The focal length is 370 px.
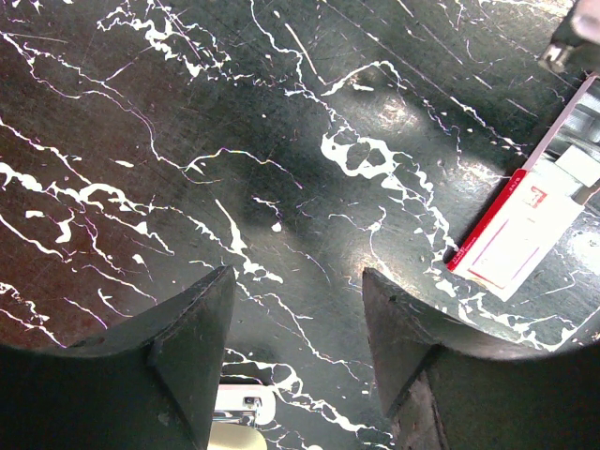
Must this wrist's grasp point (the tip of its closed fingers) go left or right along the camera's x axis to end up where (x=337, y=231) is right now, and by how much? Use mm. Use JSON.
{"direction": "right", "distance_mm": 23}

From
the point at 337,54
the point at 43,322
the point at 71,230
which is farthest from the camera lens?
the point at 43,322

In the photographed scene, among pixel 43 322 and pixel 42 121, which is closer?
pixel 42 121

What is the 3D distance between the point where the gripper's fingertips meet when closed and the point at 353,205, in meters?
0.078

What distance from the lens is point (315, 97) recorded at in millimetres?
195

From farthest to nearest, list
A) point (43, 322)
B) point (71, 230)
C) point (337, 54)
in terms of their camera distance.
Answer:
point (43, 322), point (71, 230), point (337, 54)

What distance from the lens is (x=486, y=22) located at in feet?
0.593

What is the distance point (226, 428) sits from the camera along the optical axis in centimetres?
21.8

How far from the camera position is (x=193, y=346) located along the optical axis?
0.097 metres

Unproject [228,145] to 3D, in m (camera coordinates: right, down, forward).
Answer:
(-0.041, -0.046, 0.205)

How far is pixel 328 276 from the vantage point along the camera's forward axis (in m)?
0.227

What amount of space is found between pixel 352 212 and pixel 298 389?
5.21 inches

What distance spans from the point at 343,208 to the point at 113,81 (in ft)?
0.475

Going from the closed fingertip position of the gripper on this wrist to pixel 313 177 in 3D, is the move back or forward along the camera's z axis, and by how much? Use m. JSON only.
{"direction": "forward", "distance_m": 0.059}

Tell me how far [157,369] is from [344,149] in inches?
6.22

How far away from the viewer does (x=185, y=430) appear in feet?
0.299

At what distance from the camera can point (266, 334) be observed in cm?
24.2

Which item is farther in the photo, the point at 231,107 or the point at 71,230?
the point at 71,230

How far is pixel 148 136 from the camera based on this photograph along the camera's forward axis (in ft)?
0.673

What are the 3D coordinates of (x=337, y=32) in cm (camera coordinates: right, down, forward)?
(1.9, -10.0, 18.5)

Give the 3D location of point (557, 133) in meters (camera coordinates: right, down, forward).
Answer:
(0.136, -0.050, 0.192)

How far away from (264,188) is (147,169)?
0.069 metres

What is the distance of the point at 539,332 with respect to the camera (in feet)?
0.764

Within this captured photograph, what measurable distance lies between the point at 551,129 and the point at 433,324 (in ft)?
0.544

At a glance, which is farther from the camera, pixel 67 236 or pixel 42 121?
pixel 67 236

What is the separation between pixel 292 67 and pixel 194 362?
0.505ft

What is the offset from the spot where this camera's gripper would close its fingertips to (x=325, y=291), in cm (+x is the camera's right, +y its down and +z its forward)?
(1.7, 2.0, 8.1)
